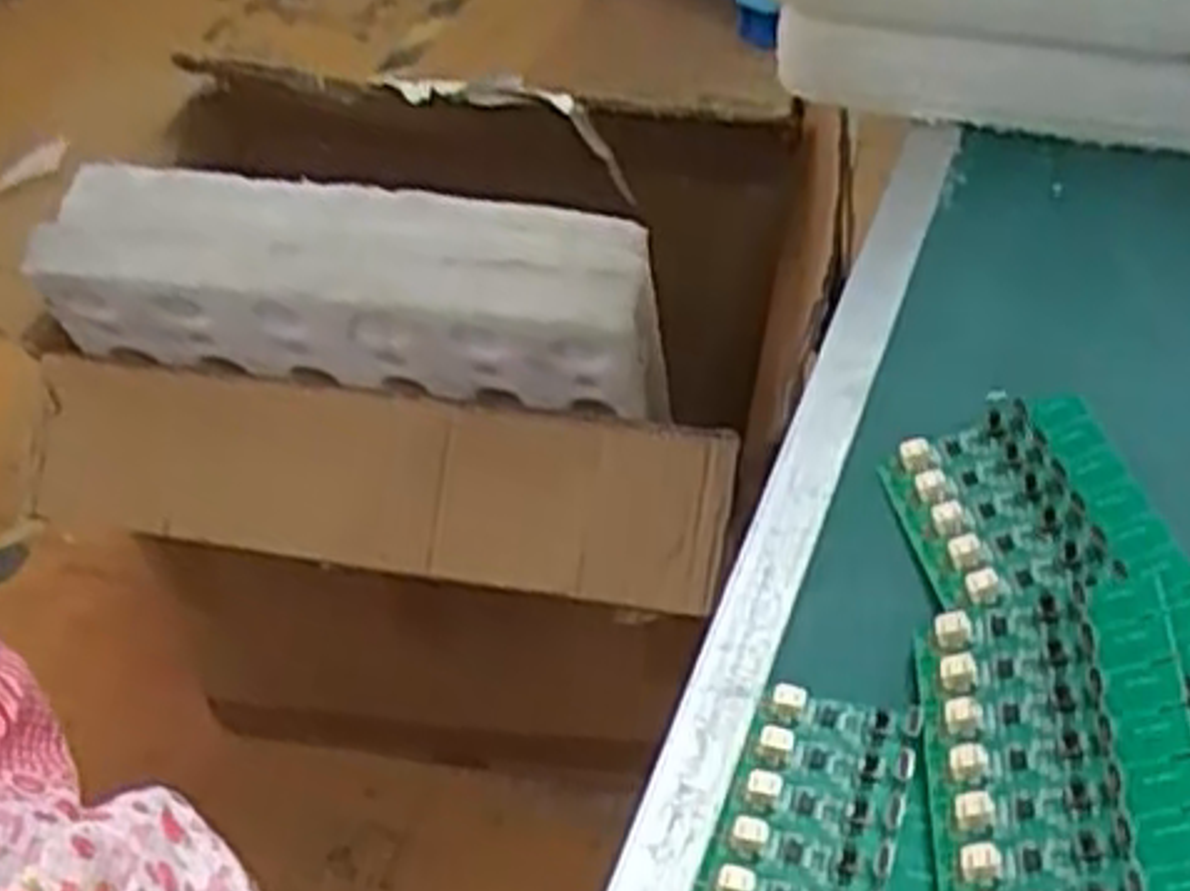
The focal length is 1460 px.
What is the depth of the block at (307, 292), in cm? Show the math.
Edges: (27, 248), (658, 324)
True span ≈ 39.7 cm
Span in the image = √((658 - 27)² + (324 - 248)²) = 636 px
Distance from the camera = focal length · true span / span in the image = 1460 · 39.7 / 636 = 91.1 cm
